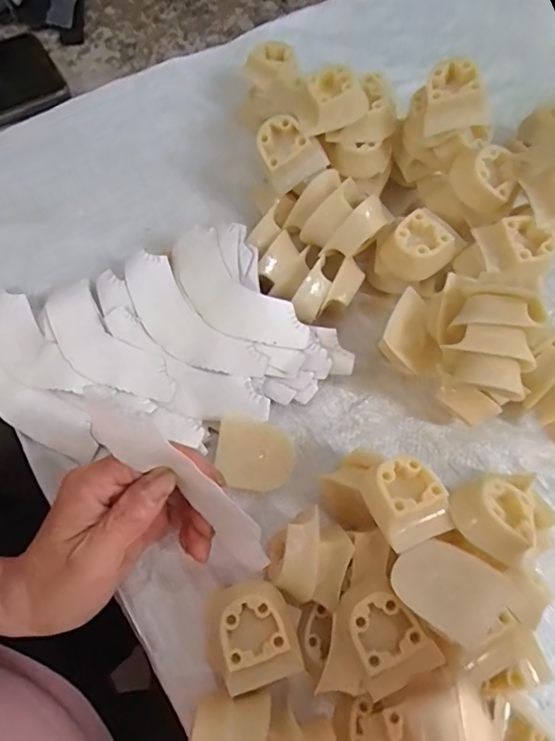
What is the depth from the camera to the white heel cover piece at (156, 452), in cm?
22.2
